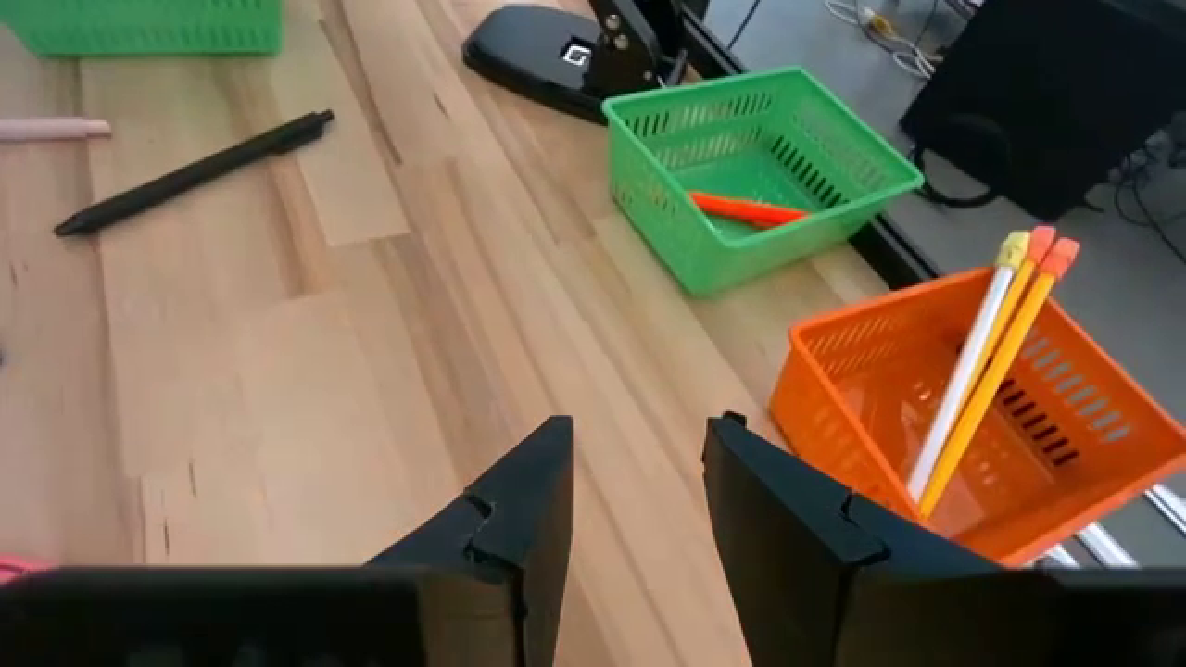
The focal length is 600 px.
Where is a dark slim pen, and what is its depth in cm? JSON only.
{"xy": [282, 139], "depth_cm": 32.6}
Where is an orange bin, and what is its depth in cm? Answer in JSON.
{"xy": [1077, 441], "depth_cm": 28.6}
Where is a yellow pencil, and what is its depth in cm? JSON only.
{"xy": [1060, 258], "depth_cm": 29.0}
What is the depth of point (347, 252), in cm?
29.8
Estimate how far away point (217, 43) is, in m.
0.355
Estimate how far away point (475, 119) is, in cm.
37.7
